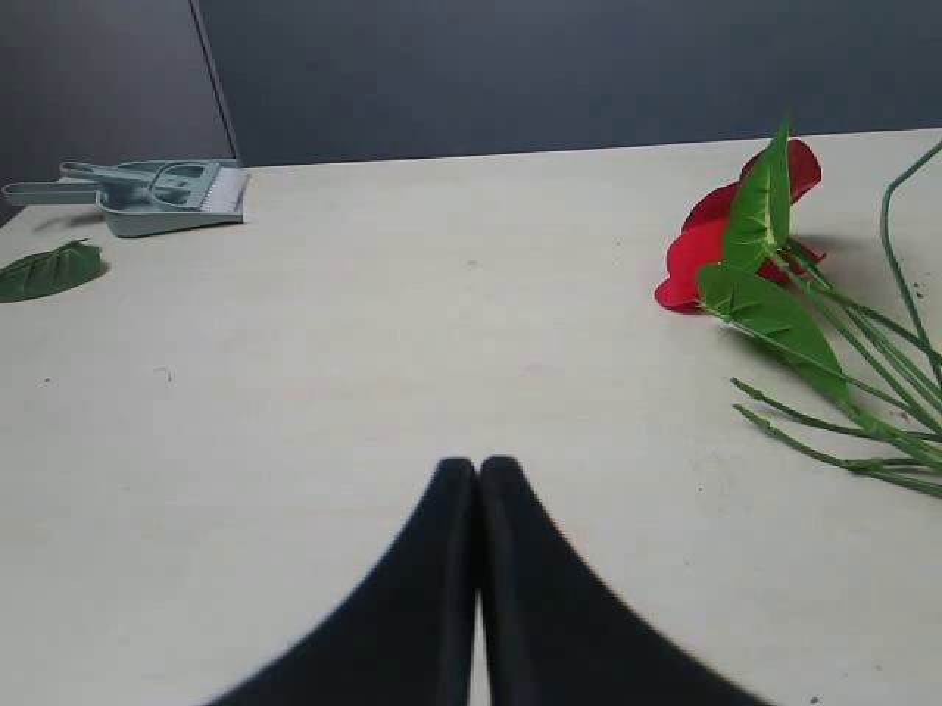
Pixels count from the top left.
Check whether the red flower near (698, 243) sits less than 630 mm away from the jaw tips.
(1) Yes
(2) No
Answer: (1)
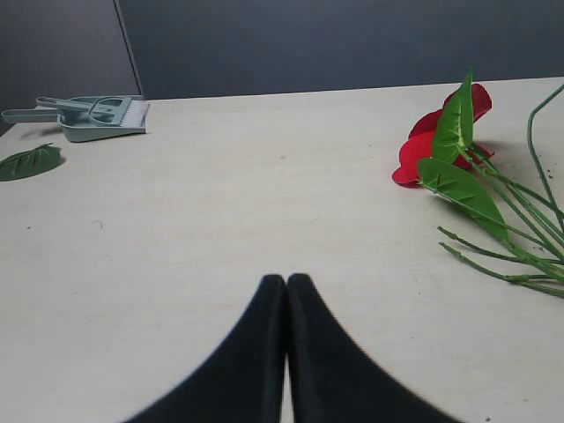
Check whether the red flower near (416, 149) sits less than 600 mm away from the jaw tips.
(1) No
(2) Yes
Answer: (2)
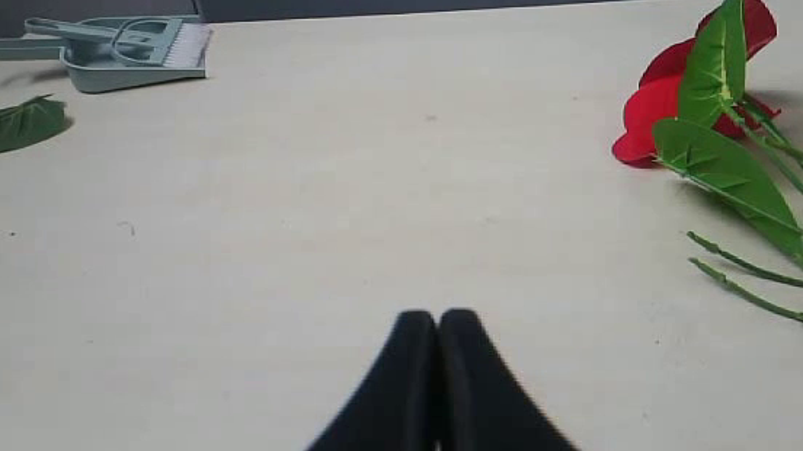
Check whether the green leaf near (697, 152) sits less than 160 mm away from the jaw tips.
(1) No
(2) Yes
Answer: (1)
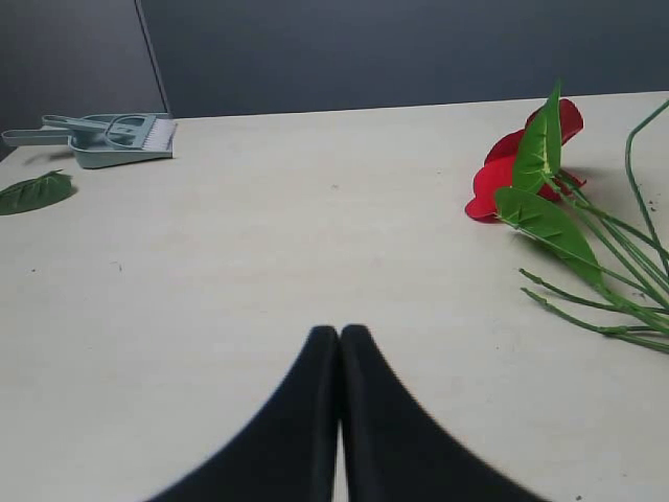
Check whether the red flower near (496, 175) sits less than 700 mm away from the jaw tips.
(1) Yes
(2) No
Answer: (1)
